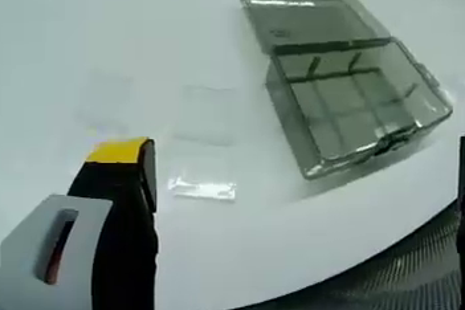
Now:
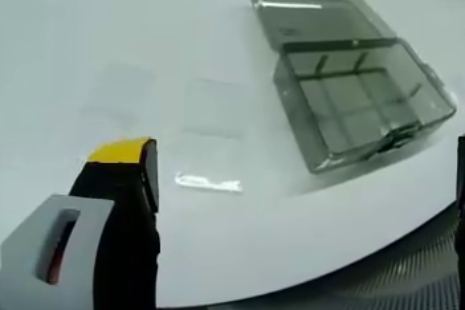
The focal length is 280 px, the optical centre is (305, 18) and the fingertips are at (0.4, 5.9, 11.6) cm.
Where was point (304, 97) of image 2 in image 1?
[295, 101]
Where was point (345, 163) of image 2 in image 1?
[339, 168]
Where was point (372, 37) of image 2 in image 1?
[366, 37]
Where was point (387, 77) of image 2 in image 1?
[381, 77]
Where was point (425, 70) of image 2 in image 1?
[420, 70]
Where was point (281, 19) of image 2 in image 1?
[272, 20]
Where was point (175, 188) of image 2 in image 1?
[169, 196]
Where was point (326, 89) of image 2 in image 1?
[319, 91]
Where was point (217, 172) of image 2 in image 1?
[211, 179]
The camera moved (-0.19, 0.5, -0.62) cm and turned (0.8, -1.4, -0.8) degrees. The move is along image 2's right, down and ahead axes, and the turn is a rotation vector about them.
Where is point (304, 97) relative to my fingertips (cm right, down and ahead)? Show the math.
Match in image 1: (295, 101)
Lens distortion: small
Corrected for the turn = (295, 101) rotated by (-0.8, 1.4, 0.8) degrees = (301, 105)
Parallax in y = 105 − 97 = 8 px, too small to triangulate
Estimated depth ≈ 21.1 cm
Right of the camera = (x − centre x) × depth ÷ focal length = (304 − 305) × 21.1 ÷ 280 = -0.1 cm
Down from the camera = (y − centre y) × depth ÷ focal length = (97 − 18) × 21.1 ÷ 280 = 6.0 cm
Offset = (right, down, depth) − fingertips = (-0.1, 6.0, 21.1) − (0.4, 5.9, 11.6) = (-0.5, 0.1, 9.5) cm
Between the fingers? no
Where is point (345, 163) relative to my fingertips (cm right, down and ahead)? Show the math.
Match in image 1: (339, 168)
Lens distortion: too large to triangulate
Estimated depth ≈ 20.8 cm
Right of the camera ≈ 3.3 cm
Down from the camera ≈ 12.0 cm
Offset = (right, down, depth) − fingertips = (3.3, 12.0, 20.8) − (0.4, 5.9, 11.6) = (2.9, 6.1, 9.2) cm
Between the fingers? no
